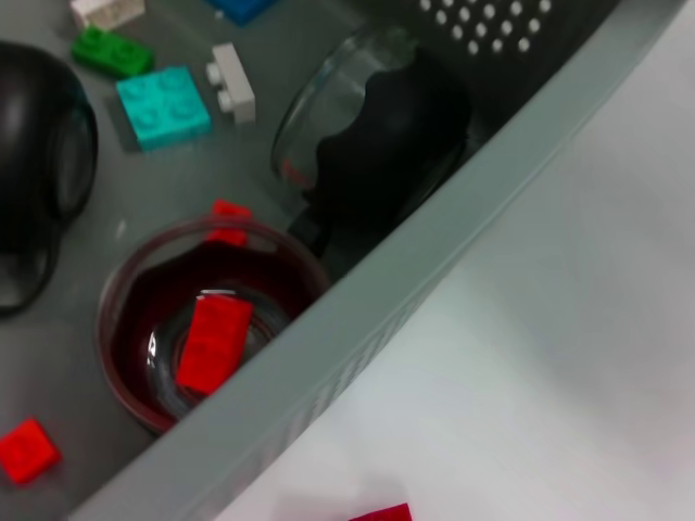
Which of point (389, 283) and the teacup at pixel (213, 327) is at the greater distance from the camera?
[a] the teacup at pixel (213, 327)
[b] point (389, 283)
[a] the teacup at pixel (213, 327)
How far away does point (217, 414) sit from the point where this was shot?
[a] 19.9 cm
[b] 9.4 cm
[b] 9.4 cm
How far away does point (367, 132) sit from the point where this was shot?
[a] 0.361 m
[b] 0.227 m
[b] 0.227 m
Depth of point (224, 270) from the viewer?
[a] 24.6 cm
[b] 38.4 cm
[a] 24.6 cm
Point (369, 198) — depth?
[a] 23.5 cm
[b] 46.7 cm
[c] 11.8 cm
[a] 23.5 cm
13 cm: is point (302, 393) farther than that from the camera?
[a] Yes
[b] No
[b] No
